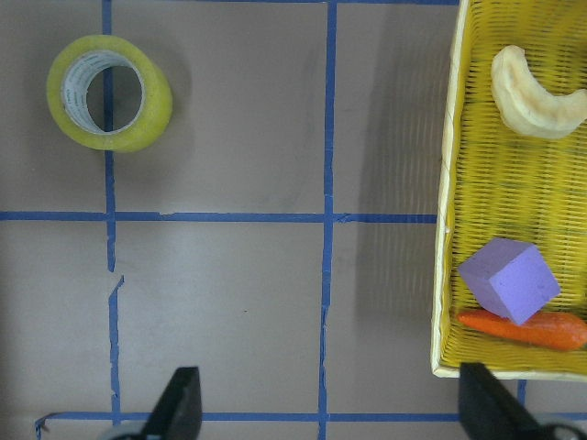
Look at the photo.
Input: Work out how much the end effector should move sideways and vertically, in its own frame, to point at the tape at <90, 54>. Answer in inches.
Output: 8.5 inches to the left, 7.6 inches up
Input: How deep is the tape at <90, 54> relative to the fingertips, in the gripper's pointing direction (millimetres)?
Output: 275 millimetres
